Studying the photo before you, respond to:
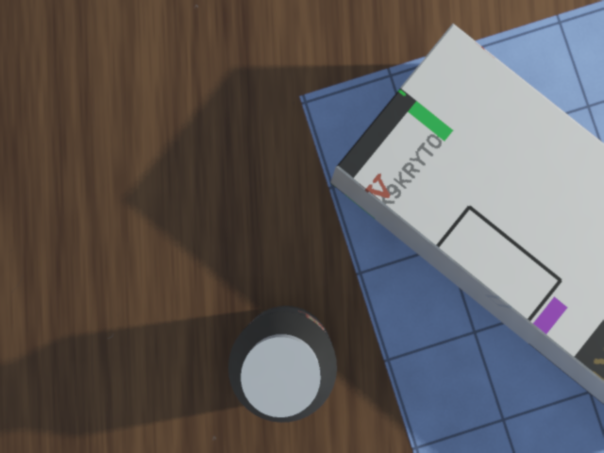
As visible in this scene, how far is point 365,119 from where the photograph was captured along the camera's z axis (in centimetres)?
39.2

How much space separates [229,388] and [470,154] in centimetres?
16.4

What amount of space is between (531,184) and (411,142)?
5.3 centimetres

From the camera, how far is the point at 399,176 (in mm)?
325

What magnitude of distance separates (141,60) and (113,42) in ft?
0.055

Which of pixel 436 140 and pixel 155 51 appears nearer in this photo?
pixel 436 140

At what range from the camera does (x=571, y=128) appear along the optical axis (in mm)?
326

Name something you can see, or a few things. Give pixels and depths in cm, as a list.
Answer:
- bottle (282,364): 29.5 cm

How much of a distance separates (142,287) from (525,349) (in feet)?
0.630

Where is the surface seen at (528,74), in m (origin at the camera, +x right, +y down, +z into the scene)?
(0.114, -0.077, 0.393)

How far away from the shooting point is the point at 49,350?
1.266 feet

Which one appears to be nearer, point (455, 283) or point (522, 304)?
point (522, 304)

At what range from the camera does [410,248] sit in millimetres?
388

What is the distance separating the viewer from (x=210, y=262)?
15.29 inches

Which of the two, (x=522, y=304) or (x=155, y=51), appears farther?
(x=155, y=51)

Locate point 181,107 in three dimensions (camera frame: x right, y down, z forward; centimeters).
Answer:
(-6.1, -6.0, 39.2)

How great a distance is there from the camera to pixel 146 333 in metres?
0.386

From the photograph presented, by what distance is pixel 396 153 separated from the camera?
32.5cm
